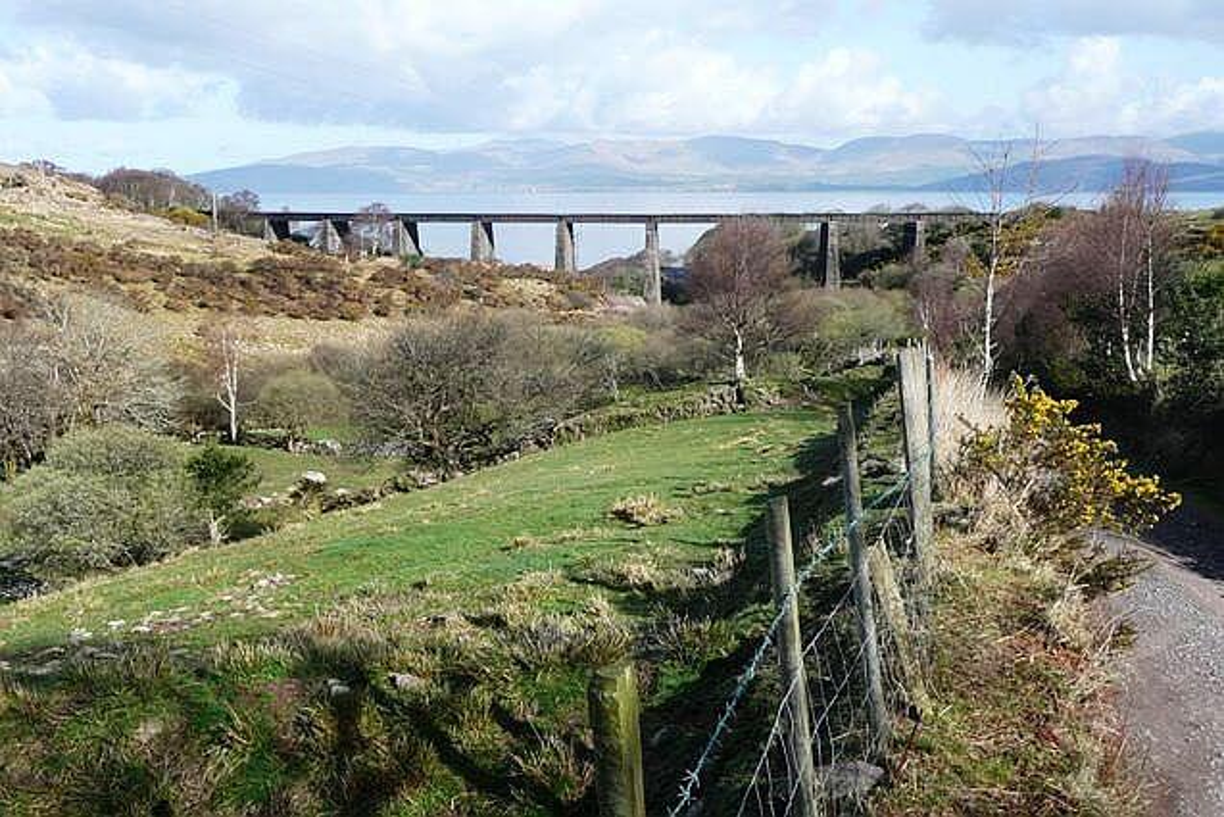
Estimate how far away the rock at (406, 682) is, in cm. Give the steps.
Endpoints: (387, 679), (425, 683)
Physical size ≈ 28.2 cm
Apparent size = √((425 − 387)² + (683 − 679)²) = 38 px
Focal length ≈ 960 px
Distance from the camera = focal length × physical size ÷ apparent size = 960 × 28.2 ÷ 38 = 712.4 cm
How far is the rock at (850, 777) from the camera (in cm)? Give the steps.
Endpoints: (817, 782), (884, 775)
Physical size ≈ 32.5 cm
Apparent size = √((884 − 817)² + (782 − 775)²) = 67 px
Distance from the camera = focal length × physical size ÷ apparent size = 960 × 32.5 ÷ 67 = 465.7 cm
